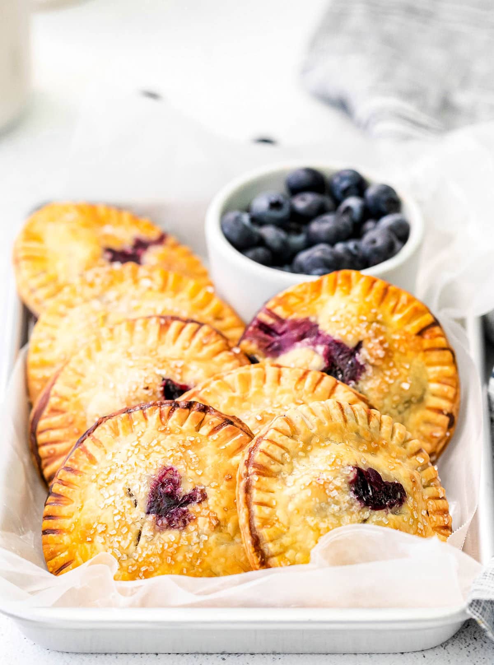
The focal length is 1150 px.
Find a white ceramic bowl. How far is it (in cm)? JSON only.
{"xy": [267, 279], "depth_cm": 43.9}
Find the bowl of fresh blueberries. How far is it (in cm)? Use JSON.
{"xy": [307, 231], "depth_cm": 46.3}
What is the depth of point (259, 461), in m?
0.350
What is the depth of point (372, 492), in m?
0.352
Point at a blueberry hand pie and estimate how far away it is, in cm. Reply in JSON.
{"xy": [366, 347], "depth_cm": 40.4}
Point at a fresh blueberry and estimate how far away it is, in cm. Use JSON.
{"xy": [316, 260], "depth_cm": 44.1}
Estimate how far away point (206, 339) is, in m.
0.413
